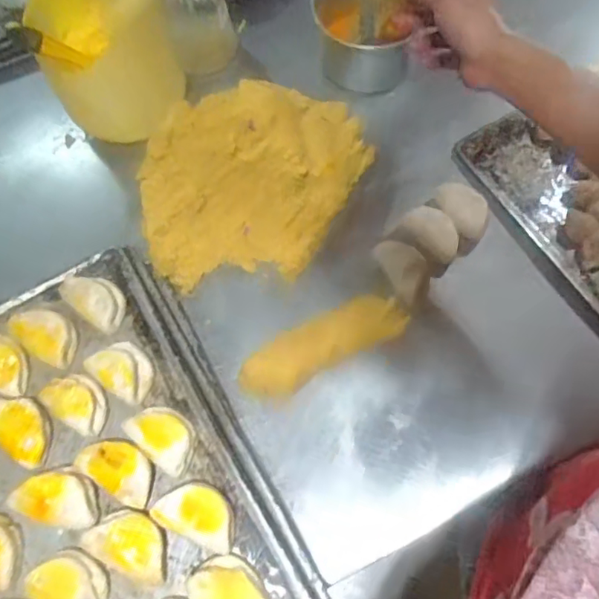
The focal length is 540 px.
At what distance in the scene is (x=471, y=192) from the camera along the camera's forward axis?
23.70 inches

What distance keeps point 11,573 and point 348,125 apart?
54.9 centimetres

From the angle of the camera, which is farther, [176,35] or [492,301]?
[176,35]

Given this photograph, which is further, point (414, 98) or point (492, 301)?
point (414, 98)

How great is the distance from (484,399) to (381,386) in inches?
3.99

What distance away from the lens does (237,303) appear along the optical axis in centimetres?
58.3

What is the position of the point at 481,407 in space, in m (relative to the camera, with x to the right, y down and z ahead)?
(0.178, 0.106, 0.529)

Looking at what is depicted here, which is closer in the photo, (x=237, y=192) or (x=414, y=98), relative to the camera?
(x=237, y=192)

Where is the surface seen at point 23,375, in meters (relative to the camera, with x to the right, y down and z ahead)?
(-0.266, 0.073, 0.522)

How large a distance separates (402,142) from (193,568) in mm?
510

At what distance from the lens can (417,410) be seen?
0.531 meters

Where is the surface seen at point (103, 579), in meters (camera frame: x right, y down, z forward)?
(-0.161, 0.230, 0.445)

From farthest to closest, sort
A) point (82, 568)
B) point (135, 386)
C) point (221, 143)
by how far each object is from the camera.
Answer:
1. point (221, 143)
2. point (135, 386)
3. point (82, 568)

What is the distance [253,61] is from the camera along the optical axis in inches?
27.87

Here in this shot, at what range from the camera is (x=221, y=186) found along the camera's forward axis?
581 mm

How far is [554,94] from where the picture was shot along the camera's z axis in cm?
45.8

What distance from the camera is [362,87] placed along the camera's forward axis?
2.224 feet

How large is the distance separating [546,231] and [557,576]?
365 mm

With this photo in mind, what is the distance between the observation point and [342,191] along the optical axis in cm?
60.8

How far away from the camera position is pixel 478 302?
56.8 cm

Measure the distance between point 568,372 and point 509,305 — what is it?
0.087m

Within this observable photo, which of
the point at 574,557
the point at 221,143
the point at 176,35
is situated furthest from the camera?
the point at 176,35

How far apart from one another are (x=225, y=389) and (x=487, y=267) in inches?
12.00
